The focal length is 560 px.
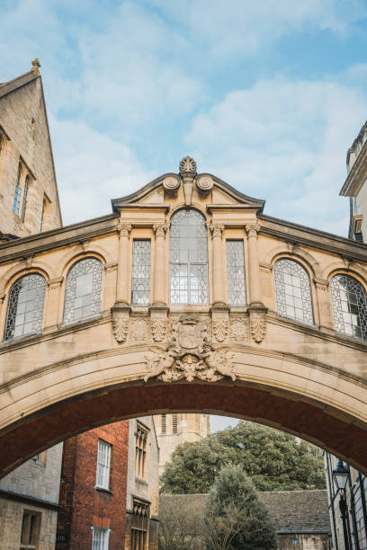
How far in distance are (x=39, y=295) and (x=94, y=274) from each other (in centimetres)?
137

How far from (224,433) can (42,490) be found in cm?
4258

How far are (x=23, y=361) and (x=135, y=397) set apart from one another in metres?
2.96

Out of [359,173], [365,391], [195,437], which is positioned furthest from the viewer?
[195,437]

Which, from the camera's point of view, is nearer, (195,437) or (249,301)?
(249,301)

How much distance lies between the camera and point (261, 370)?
11914 millimetres

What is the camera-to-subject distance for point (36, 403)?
466 inches

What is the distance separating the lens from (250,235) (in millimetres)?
13180

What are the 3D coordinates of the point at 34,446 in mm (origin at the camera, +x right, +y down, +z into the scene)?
(-3739, 4304, 14172)

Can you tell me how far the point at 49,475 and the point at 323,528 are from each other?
30.5 m

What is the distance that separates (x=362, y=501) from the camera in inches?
652

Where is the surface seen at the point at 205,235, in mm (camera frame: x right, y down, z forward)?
(526, -935, 13477)

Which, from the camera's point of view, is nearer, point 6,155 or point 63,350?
point 63,350

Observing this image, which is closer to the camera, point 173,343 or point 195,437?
point 173,343

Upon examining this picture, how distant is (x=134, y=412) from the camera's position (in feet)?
48.2

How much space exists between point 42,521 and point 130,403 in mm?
5748

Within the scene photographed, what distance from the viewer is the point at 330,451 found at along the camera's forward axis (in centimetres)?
1432

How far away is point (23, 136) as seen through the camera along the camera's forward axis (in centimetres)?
2088

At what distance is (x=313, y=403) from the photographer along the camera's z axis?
39.2 feet

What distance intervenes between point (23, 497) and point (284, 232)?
9947 millimetres

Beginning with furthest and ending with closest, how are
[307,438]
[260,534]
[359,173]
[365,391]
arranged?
[260,534] → [359,173] → [307,438] → [365,391]

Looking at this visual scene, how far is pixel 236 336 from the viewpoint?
1225 centimetres

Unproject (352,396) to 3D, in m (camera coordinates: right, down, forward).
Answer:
(3.48, 2.51, 11.64)
